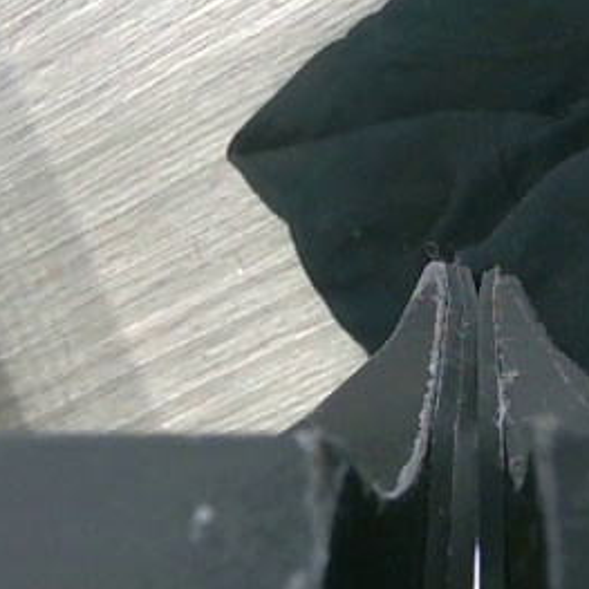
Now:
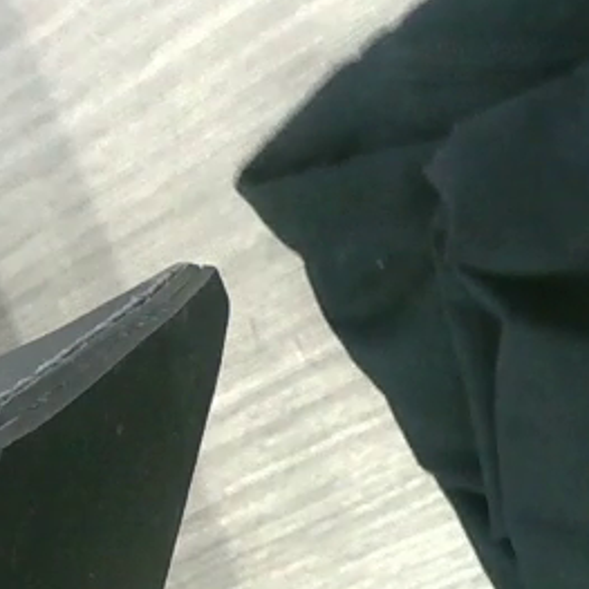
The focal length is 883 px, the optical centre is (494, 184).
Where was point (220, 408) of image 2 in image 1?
[163, 321]
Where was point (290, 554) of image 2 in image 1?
hidden
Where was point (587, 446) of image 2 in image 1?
hidden
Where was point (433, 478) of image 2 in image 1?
hidden
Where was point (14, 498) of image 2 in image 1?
on the gripper
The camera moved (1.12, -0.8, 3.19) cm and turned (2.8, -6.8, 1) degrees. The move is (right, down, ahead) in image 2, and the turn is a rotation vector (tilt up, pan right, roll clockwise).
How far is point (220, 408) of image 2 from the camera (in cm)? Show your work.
Match in image 1: (163, 321)
Lens distortion: small
Without the rotation = (163, 321) rotated by (-2.8, 6.8, -1) degrees = (278, 365)
Parallax in x = 278 − 220 = 58 px
Pixels from centre = 278 − 494 = -216 px
Depth = (focal length × move right − pixels from centre × move ahead) / parallax = (883 × 1.12 − (-216) × 3.19) / 58 = (988.96 − (-689.04)) / 58 = 1678 / 58 = 28.9 cm
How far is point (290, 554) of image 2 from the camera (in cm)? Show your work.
Match in image 1: hidden, so can't triangulate
Estimated depth ≈ 28.0 cm
